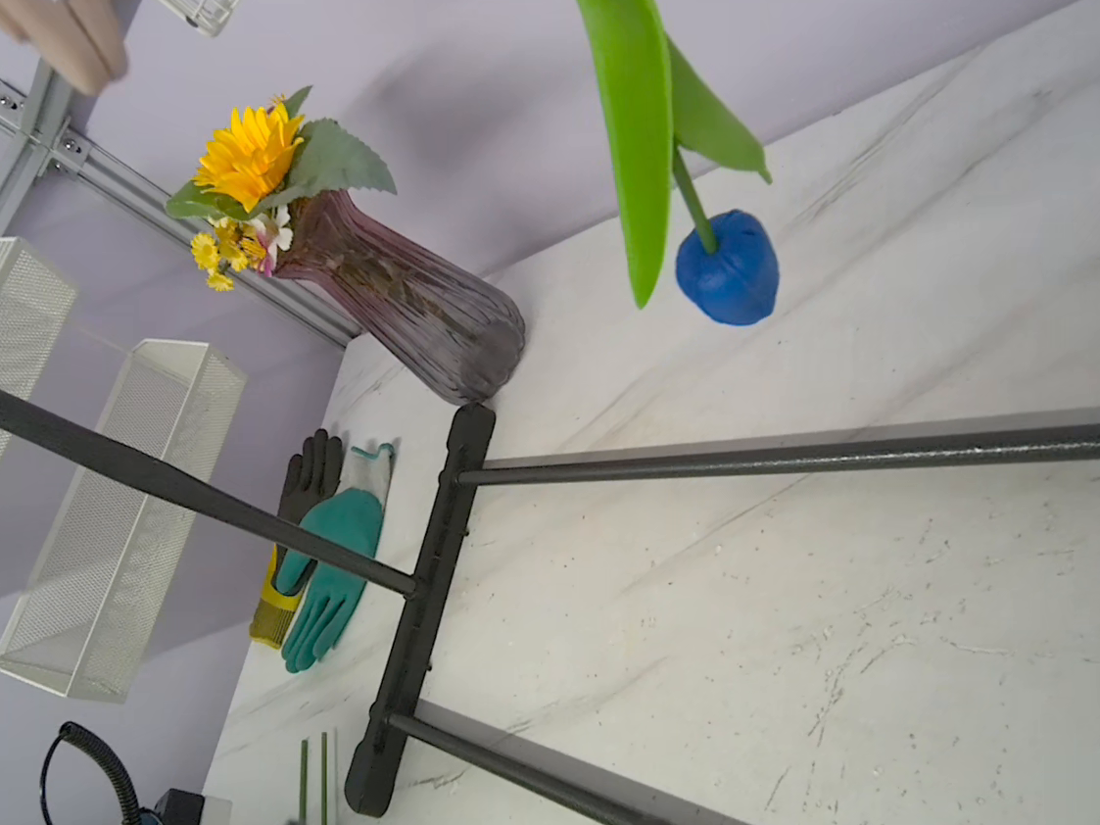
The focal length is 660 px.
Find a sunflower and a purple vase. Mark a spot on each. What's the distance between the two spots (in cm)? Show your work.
Sunflower: pixel (253, 151), depth ≈ 42.3 cm
Purple vase: pixel (435, 315), depth ≈ 53.6 cm
Offset in the image plane ≈ 13.2 cm
Depth offset = 53.6 - 42.3 = 11.3 cm
Total distance = √(offset in the image plane² + depth offset²) = √(13.2² + 11.3²) = 17.4 cm
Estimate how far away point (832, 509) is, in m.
0.33
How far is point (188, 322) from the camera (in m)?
0.79
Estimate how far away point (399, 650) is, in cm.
51.2
